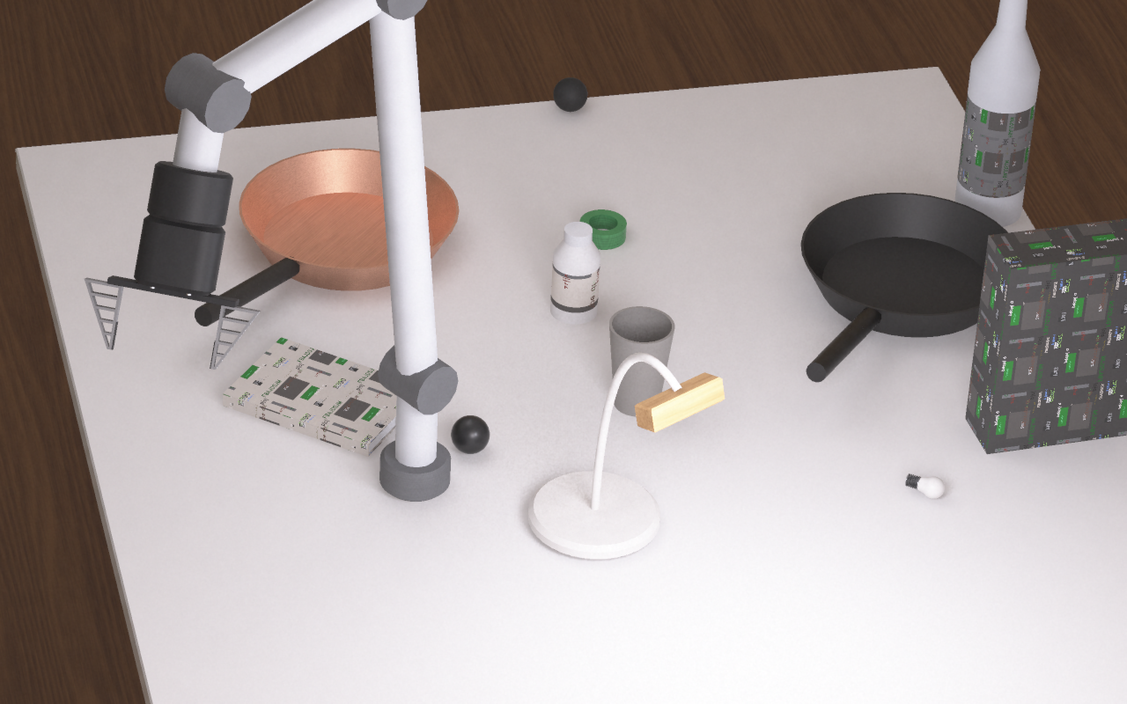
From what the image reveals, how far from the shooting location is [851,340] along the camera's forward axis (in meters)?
4.26

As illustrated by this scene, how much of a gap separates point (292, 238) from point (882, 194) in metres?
0.65

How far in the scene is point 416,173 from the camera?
12.681 ft

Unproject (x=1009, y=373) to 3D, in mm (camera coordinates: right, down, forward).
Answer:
(454, 22, 4147)

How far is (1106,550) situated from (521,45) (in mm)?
2325

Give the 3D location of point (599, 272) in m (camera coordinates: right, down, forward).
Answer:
(0.038, -0.085, 4.345)

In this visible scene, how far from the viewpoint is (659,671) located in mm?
3892

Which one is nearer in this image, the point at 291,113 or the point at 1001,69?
the point at 1001,69

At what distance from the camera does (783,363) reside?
4320 mm

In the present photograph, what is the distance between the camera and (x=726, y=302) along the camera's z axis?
173.56 inches

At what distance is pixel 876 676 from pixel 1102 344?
480 mm

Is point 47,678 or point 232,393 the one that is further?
point 47,678

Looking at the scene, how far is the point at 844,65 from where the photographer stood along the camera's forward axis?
20.396 feet

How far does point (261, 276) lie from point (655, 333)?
0.43 m

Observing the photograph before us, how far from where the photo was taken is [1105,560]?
406.7 centimetres

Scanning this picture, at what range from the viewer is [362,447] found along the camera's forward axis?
4.15 m

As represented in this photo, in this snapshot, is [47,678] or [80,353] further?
[47,678]

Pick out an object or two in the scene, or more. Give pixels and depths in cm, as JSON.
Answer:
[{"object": "box", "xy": [1051, 338], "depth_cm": 413.6}, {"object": "pan", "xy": [326, 223], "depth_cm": 449.1}]
